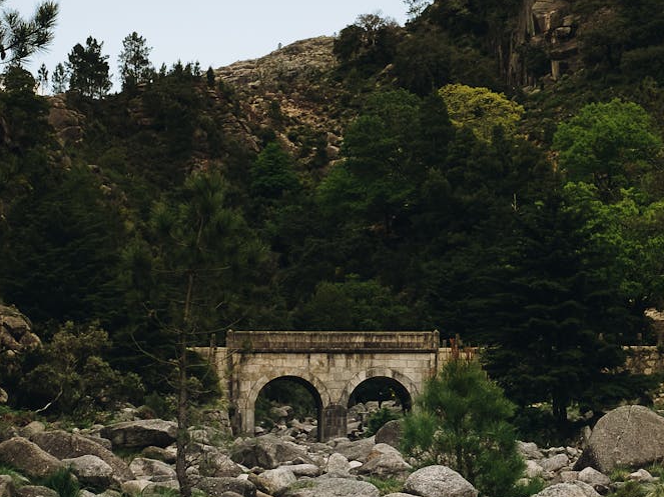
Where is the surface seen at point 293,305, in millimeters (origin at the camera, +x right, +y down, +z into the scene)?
(-2246, 3368, 69082)

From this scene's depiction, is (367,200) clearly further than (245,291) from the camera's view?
Yes

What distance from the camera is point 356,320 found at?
58.9m

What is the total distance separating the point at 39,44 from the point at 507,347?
80.3 ft

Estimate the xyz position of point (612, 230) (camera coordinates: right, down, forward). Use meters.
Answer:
(11.92, -0.77, 49.62)

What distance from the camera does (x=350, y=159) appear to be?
75655mm

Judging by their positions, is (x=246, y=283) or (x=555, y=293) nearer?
(x=246, y=283)

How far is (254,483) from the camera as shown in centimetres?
2664

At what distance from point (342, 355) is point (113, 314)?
9.80m

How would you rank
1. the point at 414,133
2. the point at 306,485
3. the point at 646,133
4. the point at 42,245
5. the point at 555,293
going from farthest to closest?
the point at 414,133, the point at 646,133, the point at 42,245, the point at 555,293, the point at 306,485

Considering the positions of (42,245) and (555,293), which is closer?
(555,293)

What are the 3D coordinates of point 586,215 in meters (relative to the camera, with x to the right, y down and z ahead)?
(9.75, -1.27, 44.72)

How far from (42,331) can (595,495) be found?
3393 centimetres

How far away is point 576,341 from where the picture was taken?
3749 centimetres

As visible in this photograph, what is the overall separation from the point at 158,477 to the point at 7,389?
1315cm

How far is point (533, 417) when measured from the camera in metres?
37.4

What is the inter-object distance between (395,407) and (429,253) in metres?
8.74

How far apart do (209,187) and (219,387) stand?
2586 cm

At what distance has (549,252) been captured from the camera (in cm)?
3807

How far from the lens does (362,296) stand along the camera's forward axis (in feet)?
202

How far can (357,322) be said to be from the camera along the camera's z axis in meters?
58.9

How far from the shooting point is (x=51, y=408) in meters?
37.5

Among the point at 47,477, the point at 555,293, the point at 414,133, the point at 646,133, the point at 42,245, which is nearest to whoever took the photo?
the point at 47,477
